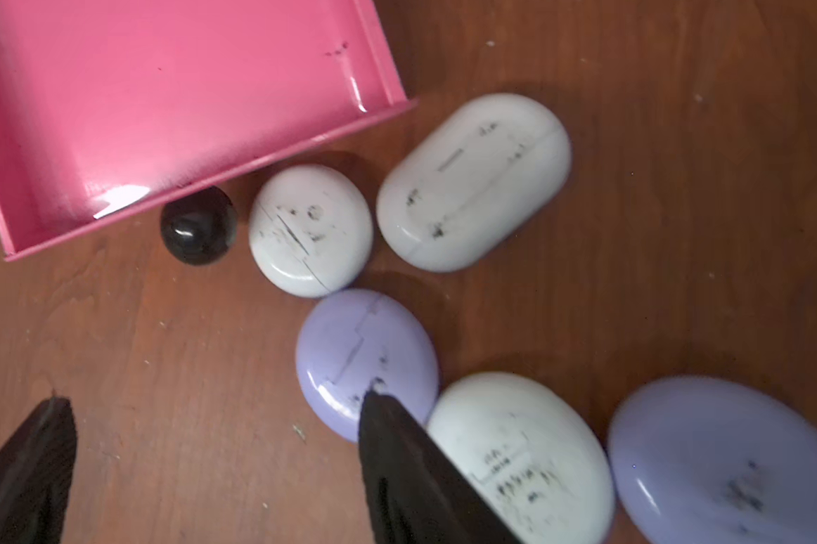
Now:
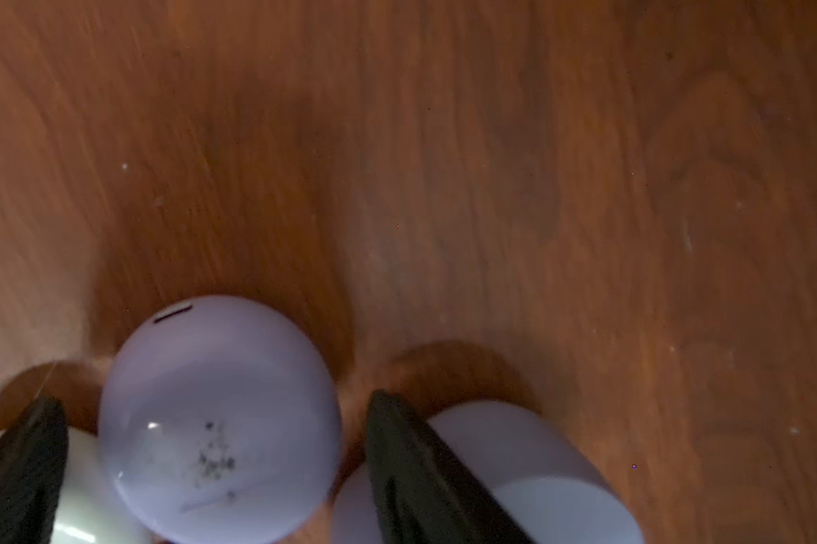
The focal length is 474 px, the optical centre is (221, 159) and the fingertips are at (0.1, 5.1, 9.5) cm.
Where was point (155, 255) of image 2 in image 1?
[700, 343]
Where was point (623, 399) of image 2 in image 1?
out of view
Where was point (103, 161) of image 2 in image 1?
[694, 263]
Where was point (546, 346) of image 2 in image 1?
out of view
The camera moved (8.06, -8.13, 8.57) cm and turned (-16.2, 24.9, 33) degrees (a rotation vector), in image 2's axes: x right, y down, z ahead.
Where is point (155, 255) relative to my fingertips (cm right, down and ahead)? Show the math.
Same point in image 1: (700, 343)
Lens distortion: small
With the camera's turn undone = (700, 343) rotated by (16.2, -24.9, -33) degrees = (388, 14)
Disparity in y = 14 - 255 = -241 px
Pixels from centre = 14 - 159 = -145 px
Depth = (focal length * move down - pixels from centre * move ahead) / disparity = (474 * (-8.13) - (-145) * 8.57) / (-241) = (-3853.62 - (-1242.65)) / (-241) = -2610.97 / (-241) = 10.8 cm
Right of the camera = (x - centre x) * depth / focal length = (155 - 221) * 10.8 / 474 = -1.5 cm
Down from the camera = (y - centre y) * depth / focal length = (255 - 159) * 10.8 / 474 = 2.2 cm
From the fingertips = (right, down, depth) - fingertips = (-1.5, 2.2, 10.8) - (0.1, 5.1, 9.5) = (-1.6, -2.9, 1.3) cm
Would the fingertips close on that exact spot? no
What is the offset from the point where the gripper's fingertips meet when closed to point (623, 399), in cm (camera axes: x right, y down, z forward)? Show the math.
Same point in image 1: out of view, so can't triangulate
Depth ~ 10.9 cm
Right of the camera ~ 9.3 cm
Down from the camera ~ 5.2 cm
From the fingertips = (right, down, depth) - fingertips = (9.3, 5.2, 10.9) - (0.1, 5.1, 9.5) = (9.2, 0.1, 1.4) cm
Would the fingertips close on that exact spot? no
